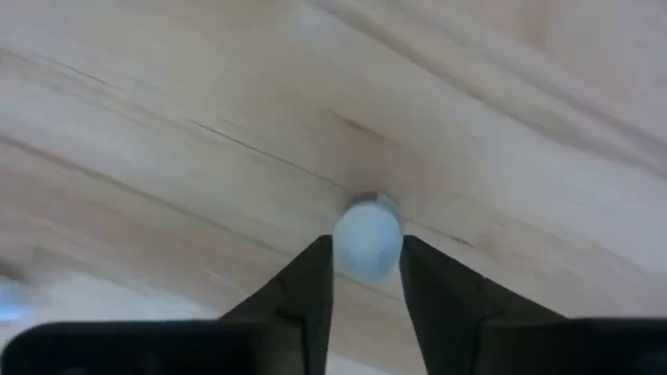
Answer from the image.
Camera distance of the point at (172, 196)?
Options: 12 cm | 8 cm | 17 cm | 6 cm
=> 12 cm
Find the distance between the point at (453, 194) and the camera.
Options: 12 cm | 6 cm
=> 12 cm
In three-dimensional space, how far apart are the point at (172, 196) and the point at (453, 194)?
Options: 2 cm | 4 cm | 10 cm
=> 10 cm
Determine the distance from the point at (406, 170) to the point at (595, 242).
Options: 1 cm | 8 cm | 2 cm | 4 cm
=> 8 cm
How much distance lies between the point at (469, 257) and the point at (81, 229), point to point?
Options: 20 cm | 28 cm | 14 cm | 40 cm
=> 14 cm
i need the depth for the point at (595, 242)
Options: 52 cm | 20 cm | 13 cm | 33 cm
=> 13 cm
